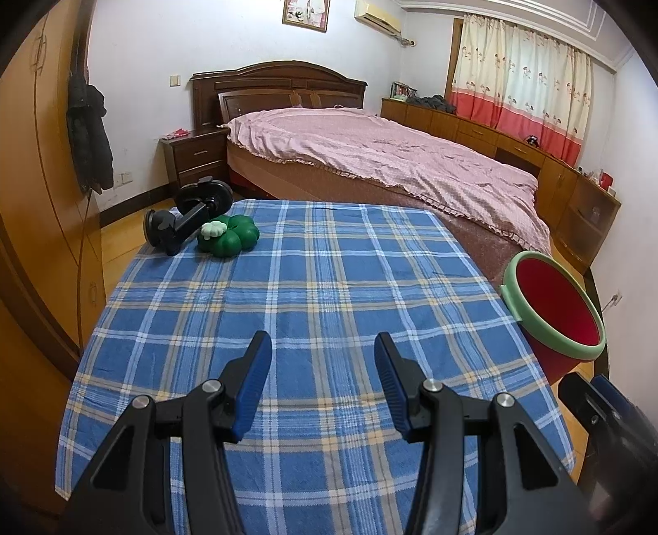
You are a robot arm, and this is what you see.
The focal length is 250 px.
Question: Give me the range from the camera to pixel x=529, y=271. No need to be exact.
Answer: Roughly 39cm from the viewpoint.

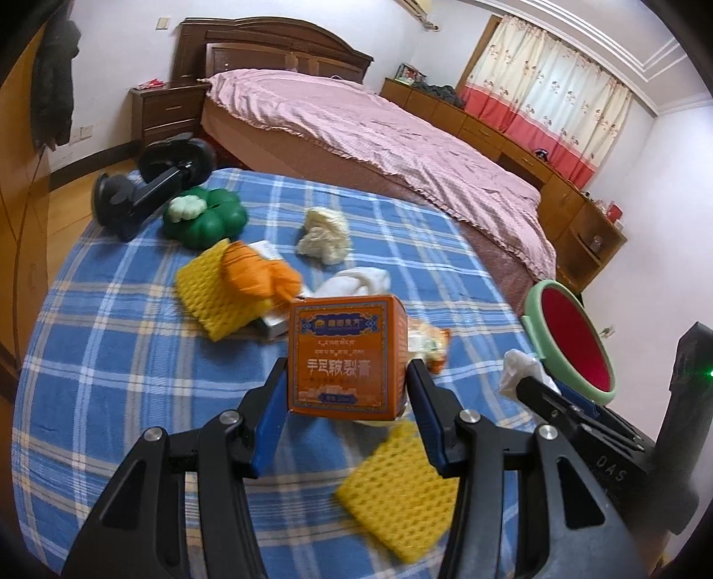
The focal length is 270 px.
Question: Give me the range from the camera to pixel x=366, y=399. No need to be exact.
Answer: Roughly 9cm from the viewpoint.

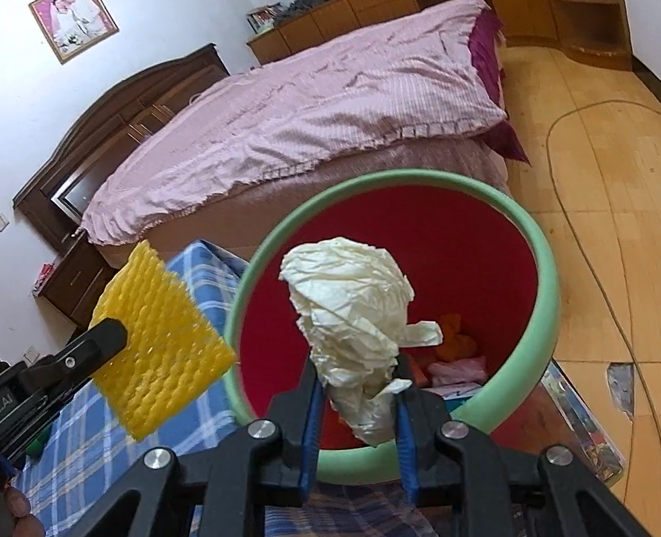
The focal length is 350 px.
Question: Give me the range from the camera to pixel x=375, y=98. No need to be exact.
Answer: Roughly 65cm from the viewpoint.

